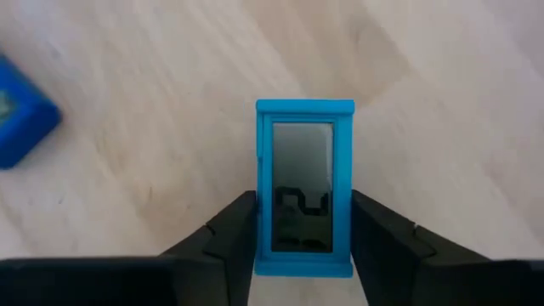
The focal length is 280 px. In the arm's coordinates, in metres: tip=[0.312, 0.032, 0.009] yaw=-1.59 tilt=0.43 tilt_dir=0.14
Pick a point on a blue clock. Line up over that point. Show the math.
Blue clock: at (304, 127)
Spot straight below the gripper: (300, 201)
Error right in the picture: about 0.001 m
Error up in the picture: about 0.028 m
Picture right, in the arm's axes = (cos(yaw), sin(yaw)) = (cos(-1.59), sin(-1.59)) = (-0.019, -1.000)
Picture up, in the arm's axes = (-sin(yaw), cos(yaw)) = (1.000, -0.019)
Move = error right * picture right + error up * picture up = 0.001 * (-0.019, -1.000) + 0.028 * (1.000, -0.019) = (0.028, -0.002) m
Target = tip + move = (0.312, 0.032) + (0.028, -0.002) = (0.340, 0.030) m
Length of the move = sqrt(0.028^2 + (-0.002)^2) = 0.028 m
Lined up before moving (within 0.02 m)? 0.028 >= 0.02, so no
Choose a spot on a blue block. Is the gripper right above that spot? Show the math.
Blue block: at (29, 113)
Spot straight below the gripper: (300, 201)
Error right in the picture: about -0.111 m
Error up in the picture: about 0.035 m
Picture right, in the arm's axes = (cos(yaw), sin(yaw)) = (cos(-1.59), sin(-1.59)) = (-0.019, -1.000)
Picture up, in the arm's axes = (-sin(yaw), cos(yaw)) = (1.000, -0.019)
Move = error right * picture right + error up * picture up = -0.111 * (-0.019, -1.000) + 0.035 * (1.000, -0.019) = (0.037, 0.110) m
Target = tip + move = (0.312, 0.032) + (0.037, 0.110) = (0.349, 0.142) m
Length of the move = sqrt(0.037^2 + 0.110^2) = 0.116 m
Lined up (within 0.02 m)? 0.116 >= 0.02, so no
